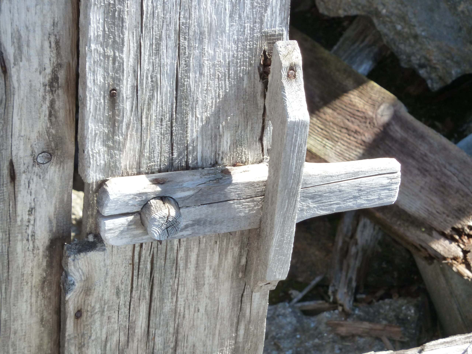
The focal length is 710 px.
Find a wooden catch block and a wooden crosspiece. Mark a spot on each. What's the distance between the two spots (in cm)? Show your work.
Wooden catch block: pixel (239, 196), depth ≈ 58.1 cm
Wooden crosspiece: pixel (250, 187), depth ≈ 58.5 cm
Offset across the image ≈ 1.2 cm
Depth offset = 58.5 - 58.1 = 0.4 cm
Straight-line distance = √(offset across the image² + depth offset²) = √(1.2² + 0.4²) = 1.3 cm
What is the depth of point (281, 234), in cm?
57.9
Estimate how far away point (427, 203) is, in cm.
80.9
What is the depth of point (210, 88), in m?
0.574
